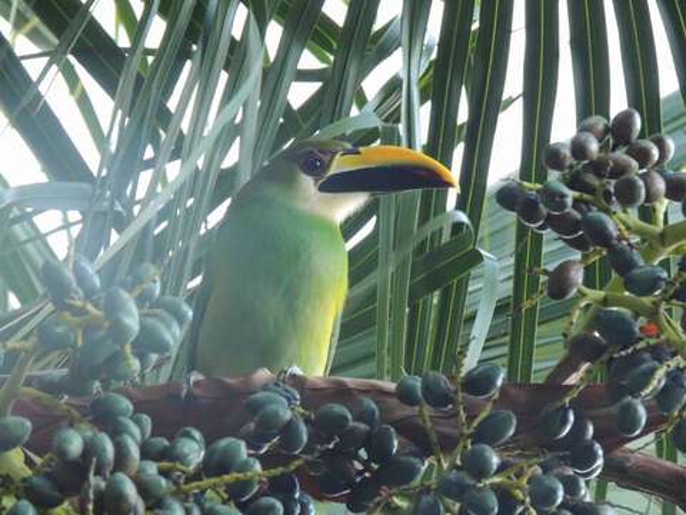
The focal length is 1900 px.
### Would the berry cluster at (106, 325) make it through a 2 inches-wide passage?
No

### Would the small round fruit at (616, 326) go between two walls 2 inches apart?
Yes

### Estimate the true distance between the small round fruit at (616, 326) and the berry cluster at (106, 325). Roughly is fine. Use a full sentence.
The small round fruit at (616, 326) and the berry cluster at (106, 325) sit about 12 inches from each other.

### What is the depth value of the brown branch at (408, 422)? Roughly is fine. Use a full sentence.
The camera sees the brown branch at (408, 422) at a depth of 46 inches.

